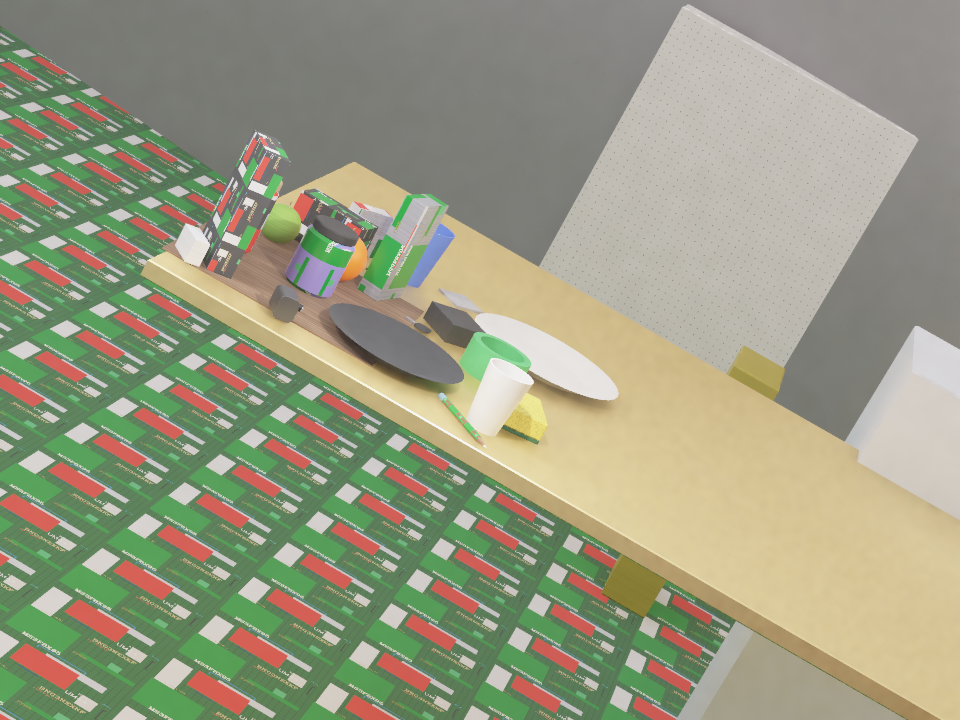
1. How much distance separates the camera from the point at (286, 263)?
3.58 meters
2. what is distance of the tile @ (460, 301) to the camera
3.87 meters
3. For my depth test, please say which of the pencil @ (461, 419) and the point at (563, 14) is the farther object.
the point at (563, 14)
